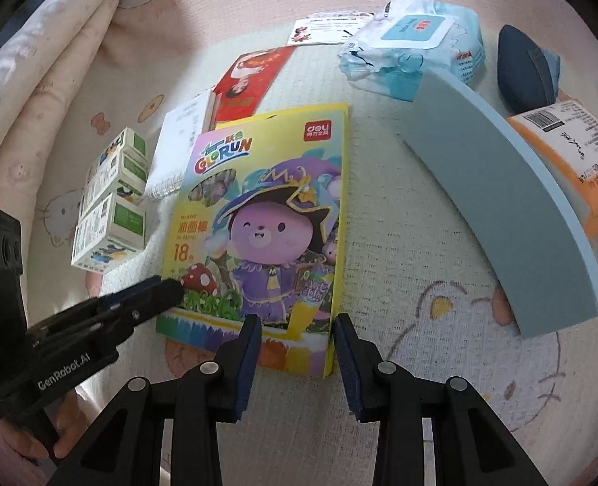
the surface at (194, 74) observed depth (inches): 11.2
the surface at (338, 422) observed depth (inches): 4.0
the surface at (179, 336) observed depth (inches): 5.5
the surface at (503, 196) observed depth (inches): 3.3
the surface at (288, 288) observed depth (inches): 5.0
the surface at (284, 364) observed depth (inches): 4.5
